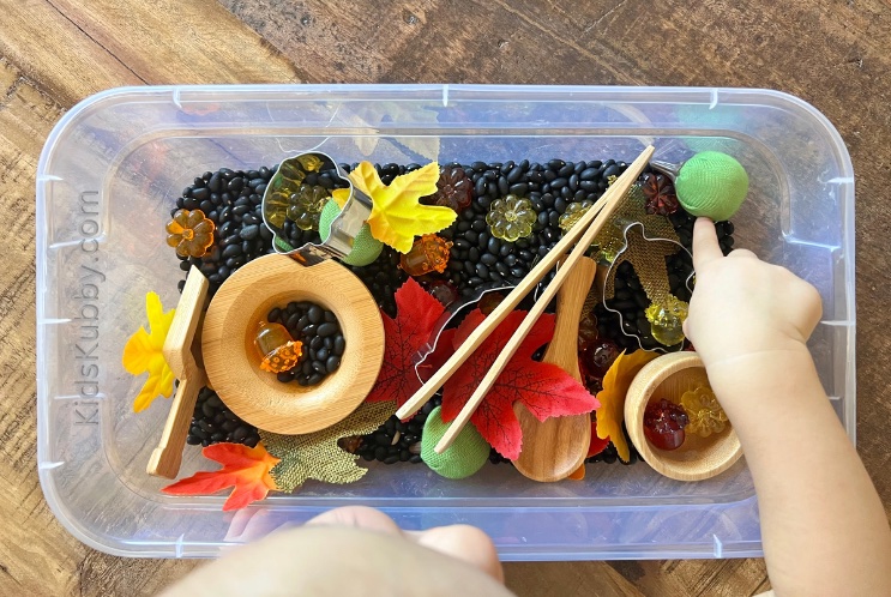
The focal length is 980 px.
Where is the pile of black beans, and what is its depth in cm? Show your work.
Location: (462, 265)
Opposite edges: (184, 265), (730, 246)
Size in the image = sqrt((730 - 184)^2 + (265 - 246)^2) = 546 px
Actual size ≈ 27.5 cm
Distance from the camera = focal length * actual size / size in the image = 980 * 27.5 / 546 = 49.4 cm
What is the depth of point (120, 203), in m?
0.50
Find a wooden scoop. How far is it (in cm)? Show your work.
Location: (559, 432)
Opposite edges: (545, 480), (581, 259)
Size in the image = sqrt((581 - 545)^2 + (480 - 259)^2) = 224 px
Actual size ≈ 10.9 cm
Distance from the camera = focal length * actual size / size in the image = 980 * 10.9 / 224 = 47.7 cm
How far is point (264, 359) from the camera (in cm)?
48.1
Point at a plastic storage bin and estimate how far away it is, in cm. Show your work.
Location: (420, 121)
Opposite edges: (42, 319), (852, 265)
Size in the image = sqrt((852 - 42)^2 + (319 - 265)^2) = 812 px
Actual size ≈ 40.8 cm
Distance from the camera = focal length * actual size / size in the image = 980 * 40.8 / 812 = 49.2 cm
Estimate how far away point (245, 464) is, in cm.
48.9
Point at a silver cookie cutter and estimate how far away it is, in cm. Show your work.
Location: (455, 314)
Opposite edges: (411, 359), (558, 265)
Size in the image = sqrt((558 - 411)^2 + (359 - 265)^2) = 174 px
Actual size ≈ 8.5 cm
Distance from the camera = focal length * actual size / size in the image = 980 * 8.5 / 174 = 47.9 cm
